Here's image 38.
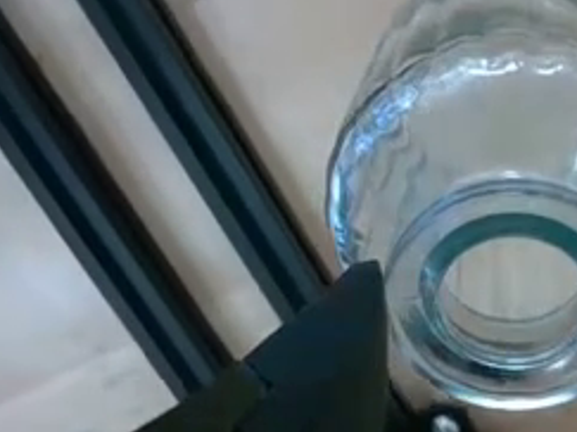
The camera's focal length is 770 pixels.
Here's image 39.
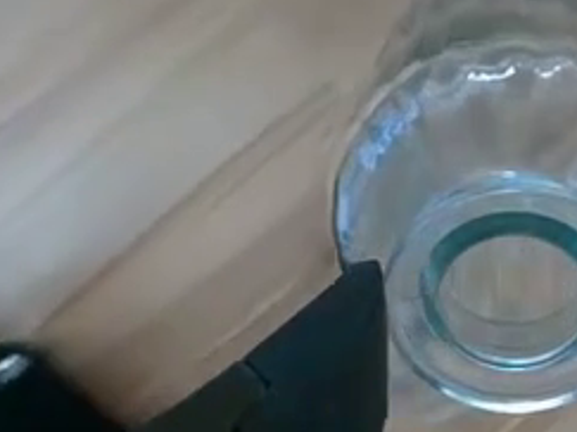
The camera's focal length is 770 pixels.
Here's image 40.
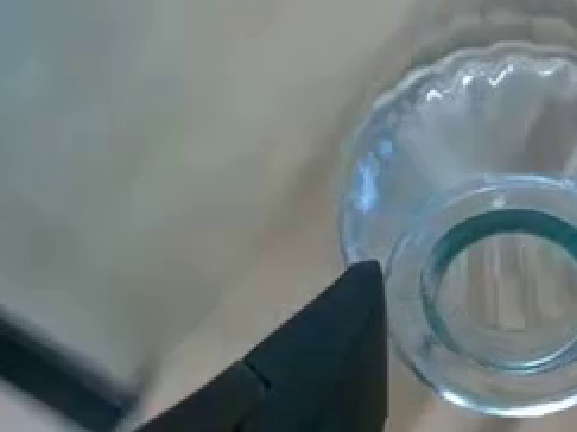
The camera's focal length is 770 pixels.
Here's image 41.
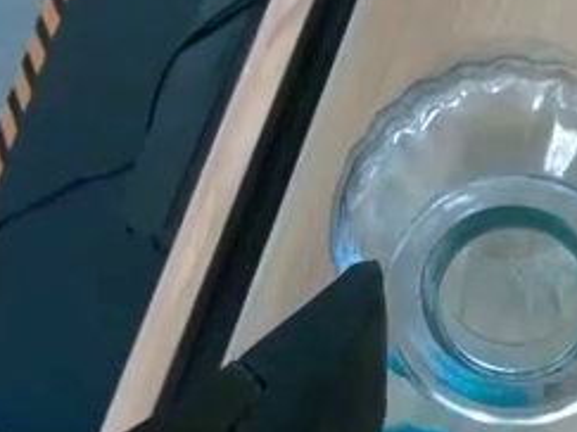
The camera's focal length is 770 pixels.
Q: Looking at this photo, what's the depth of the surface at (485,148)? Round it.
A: 10 centimetres
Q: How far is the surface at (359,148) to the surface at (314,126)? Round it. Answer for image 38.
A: 18 centimetres
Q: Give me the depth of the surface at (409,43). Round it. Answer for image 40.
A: 21 centimetres
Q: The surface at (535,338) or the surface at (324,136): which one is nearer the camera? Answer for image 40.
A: the surface at (535,338)
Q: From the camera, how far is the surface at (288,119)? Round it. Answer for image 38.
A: 30 centimetres
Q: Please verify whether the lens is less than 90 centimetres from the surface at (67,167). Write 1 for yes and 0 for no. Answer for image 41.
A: 0
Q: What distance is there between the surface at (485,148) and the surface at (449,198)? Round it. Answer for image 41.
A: 1 centimetre
